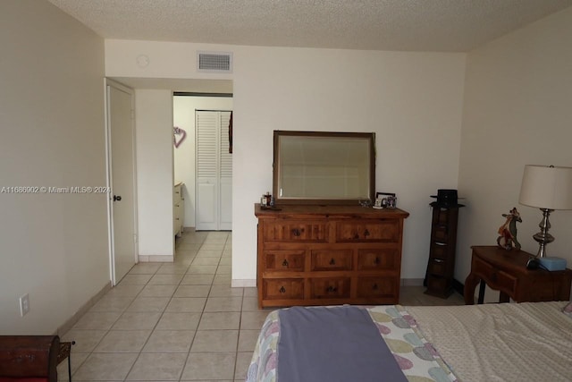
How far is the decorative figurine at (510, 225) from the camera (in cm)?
266.2
